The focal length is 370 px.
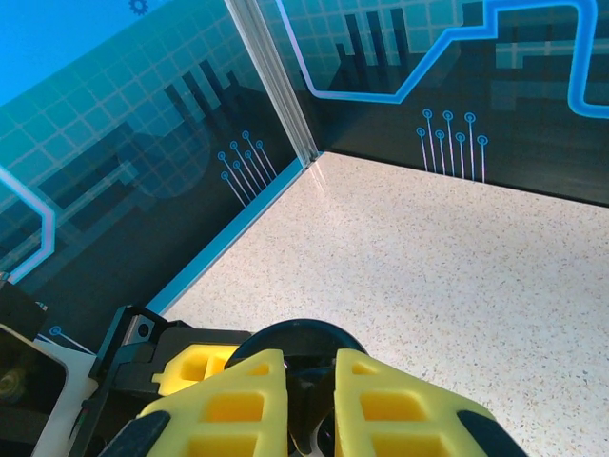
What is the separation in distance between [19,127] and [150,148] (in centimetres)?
19.5

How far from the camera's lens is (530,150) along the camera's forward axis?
552 mm

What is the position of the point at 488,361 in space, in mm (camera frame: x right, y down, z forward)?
(222, 157, 450)

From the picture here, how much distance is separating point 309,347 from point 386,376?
3.7 cm

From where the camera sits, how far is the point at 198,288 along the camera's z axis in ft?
2.378

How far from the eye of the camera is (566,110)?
47.9cm

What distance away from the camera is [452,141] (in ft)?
2.084

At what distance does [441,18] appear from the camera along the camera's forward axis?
19.82 inches

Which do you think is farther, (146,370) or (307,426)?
(146,370)

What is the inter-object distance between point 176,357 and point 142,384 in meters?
0.019

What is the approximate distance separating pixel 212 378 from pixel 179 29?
726 millimetres

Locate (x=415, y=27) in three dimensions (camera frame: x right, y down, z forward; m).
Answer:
(0.159, -0.297, 0.535)

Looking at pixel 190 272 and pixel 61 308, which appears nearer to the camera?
pixel 61 308

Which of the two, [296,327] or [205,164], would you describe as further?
[205,164]

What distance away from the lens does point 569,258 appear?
50.0 centimetres

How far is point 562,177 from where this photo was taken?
0.547 m

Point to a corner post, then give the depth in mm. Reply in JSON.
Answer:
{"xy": [276, 86], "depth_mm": 808}

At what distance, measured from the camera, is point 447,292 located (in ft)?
1.742
